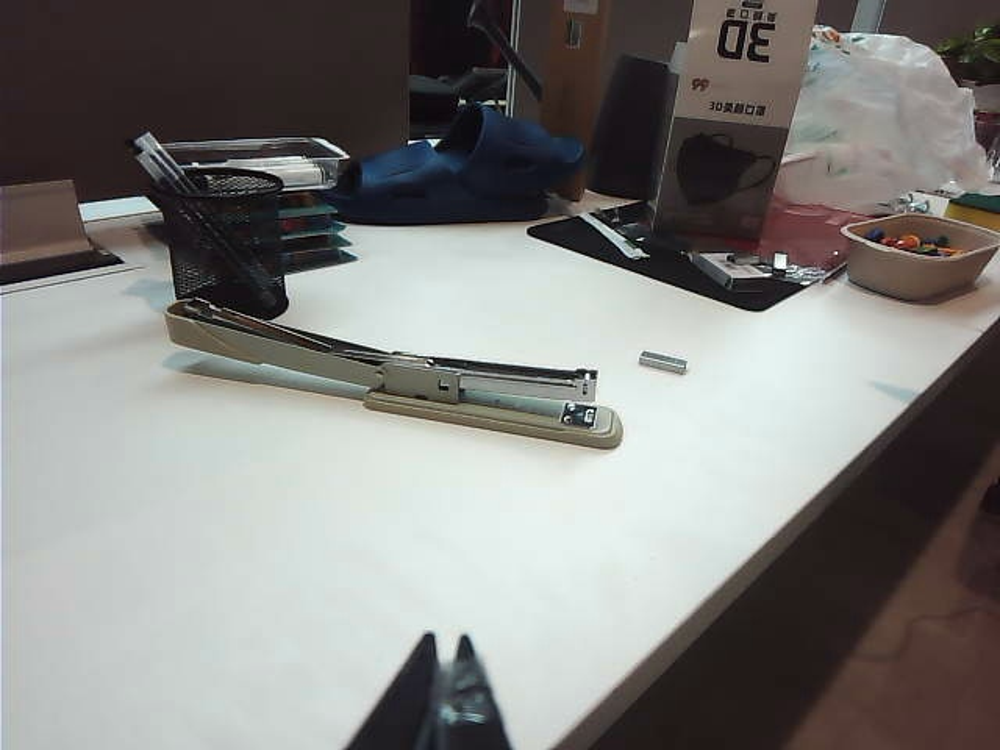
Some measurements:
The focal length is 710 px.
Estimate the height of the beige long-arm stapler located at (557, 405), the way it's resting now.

38 mm

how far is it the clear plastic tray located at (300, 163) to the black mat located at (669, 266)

378 mm

